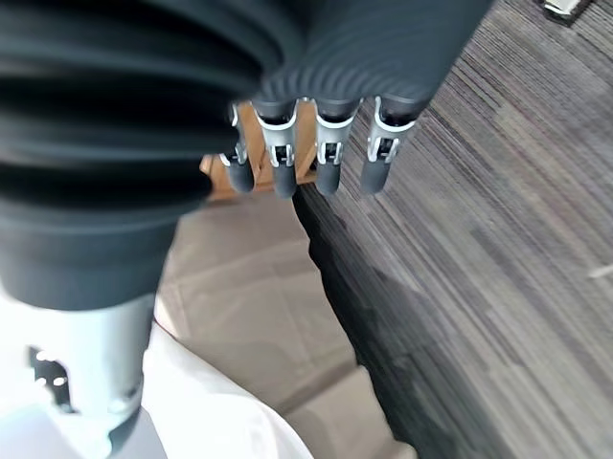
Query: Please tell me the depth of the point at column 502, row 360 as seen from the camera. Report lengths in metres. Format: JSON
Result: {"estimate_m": 0.66}
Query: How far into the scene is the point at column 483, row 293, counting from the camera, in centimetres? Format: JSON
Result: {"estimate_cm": 65}
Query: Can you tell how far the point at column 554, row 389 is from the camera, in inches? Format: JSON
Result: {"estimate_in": 24}
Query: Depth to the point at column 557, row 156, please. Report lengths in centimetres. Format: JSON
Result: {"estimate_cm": 51}
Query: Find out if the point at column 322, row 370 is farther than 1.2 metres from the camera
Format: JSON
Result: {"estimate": false}
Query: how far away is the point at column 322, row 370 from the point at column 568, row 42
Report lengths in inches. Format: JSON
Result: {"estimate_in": 28}
